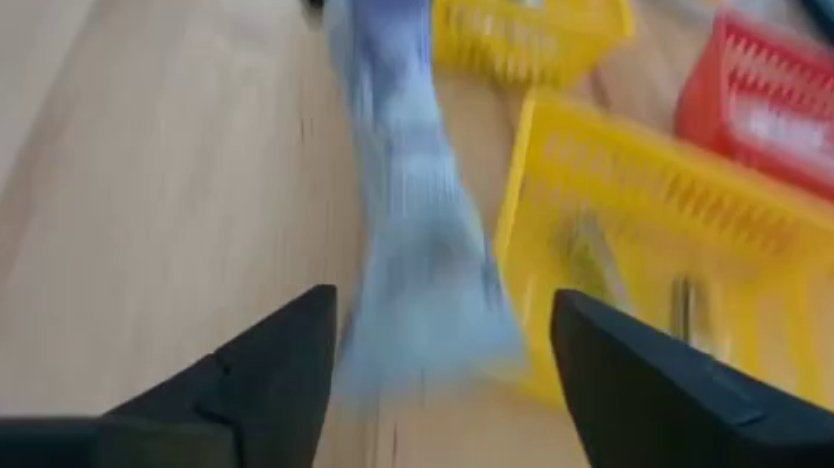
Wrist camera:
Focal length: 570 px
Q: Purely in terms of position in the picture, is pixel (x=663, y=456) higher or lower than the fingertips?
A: lower
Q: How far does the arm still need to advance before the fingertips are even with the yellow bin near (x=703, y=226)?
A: 13.5 centimetres
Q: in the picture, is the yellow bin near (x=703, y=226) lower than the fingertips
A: no
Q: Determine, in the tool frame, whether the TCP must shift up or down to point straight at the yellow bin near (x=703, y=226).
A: down
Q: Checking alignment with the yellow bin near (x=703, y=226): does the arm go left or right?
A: right
